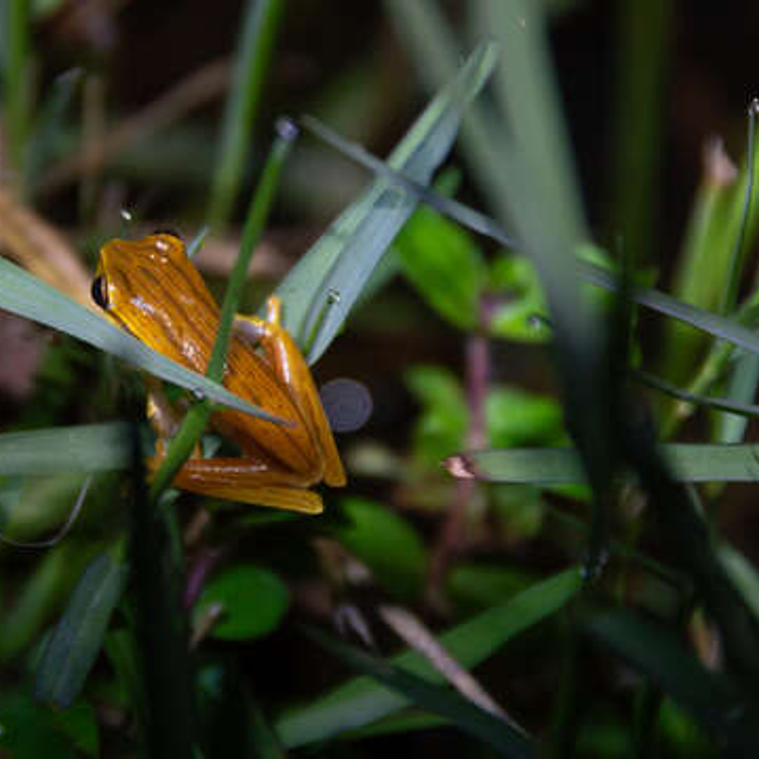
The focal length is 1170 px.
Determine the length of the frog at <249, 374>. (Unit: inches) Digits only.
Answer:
1.2
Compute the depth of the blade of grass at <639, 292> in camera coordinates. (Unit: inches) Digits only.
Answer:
3.4
